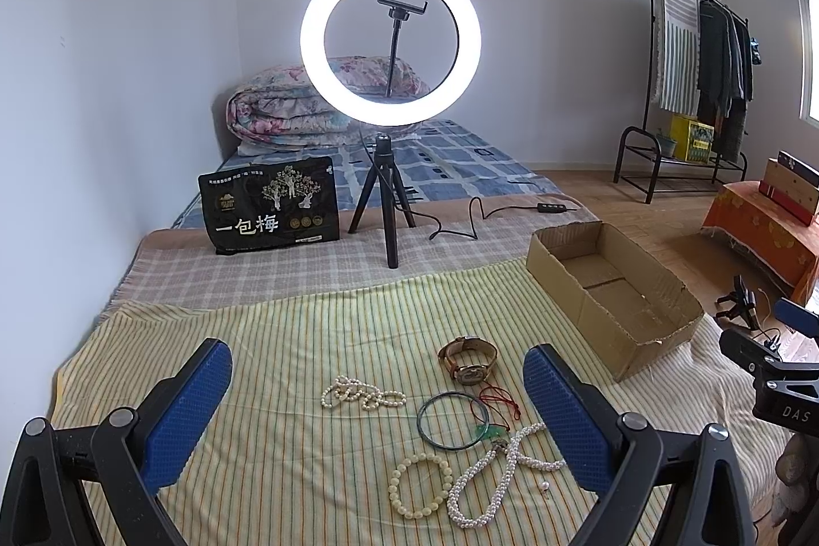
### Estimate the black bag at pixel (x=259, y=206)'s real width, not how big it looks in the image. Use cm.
14.2 cm

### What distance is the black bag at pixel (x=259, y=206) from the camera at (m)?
0.572 m

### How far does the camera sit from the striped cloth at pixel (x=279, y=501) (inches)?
9.3 in

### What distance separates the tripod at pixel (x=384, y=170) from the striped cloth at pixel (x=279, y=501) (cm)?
46.6 cm

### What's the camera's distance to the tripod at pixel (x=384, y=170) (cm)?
54.4 cm

